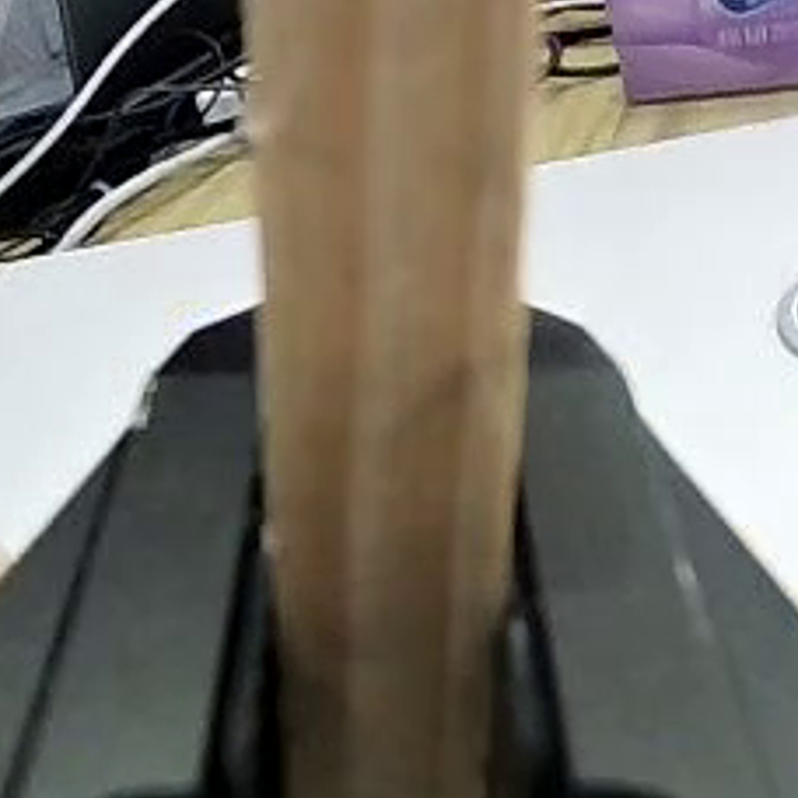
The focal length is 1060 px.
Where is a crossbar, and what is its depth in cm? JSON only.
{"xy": [390, 225], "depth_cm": 5.6}
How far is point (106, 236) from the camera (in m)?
0.501
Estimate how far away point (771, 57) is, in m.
0.383
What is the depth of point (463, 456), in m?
0.061
